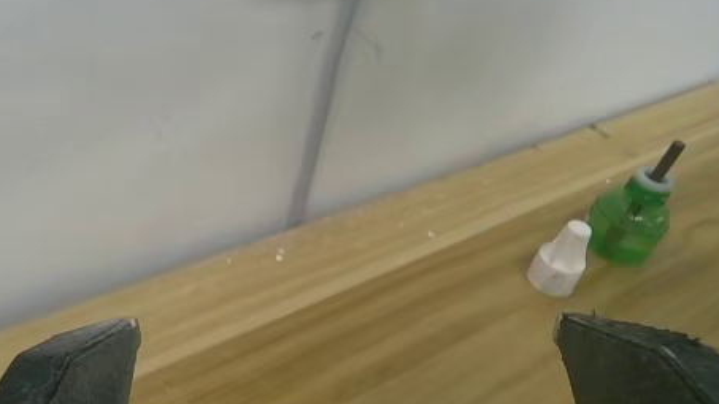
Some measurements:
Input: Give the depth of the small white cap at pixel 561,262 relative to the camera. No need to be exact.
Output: 35 cm
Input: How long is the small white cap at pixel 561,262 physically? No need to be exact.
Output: 4 cm
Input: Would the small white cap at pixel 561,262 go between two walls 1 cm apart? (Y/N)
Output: N
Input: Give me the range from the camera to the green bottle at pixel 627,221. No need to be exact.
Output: 37 cm
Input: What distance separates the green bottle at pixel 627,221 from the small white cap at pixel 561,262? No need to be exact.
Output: 6 cm
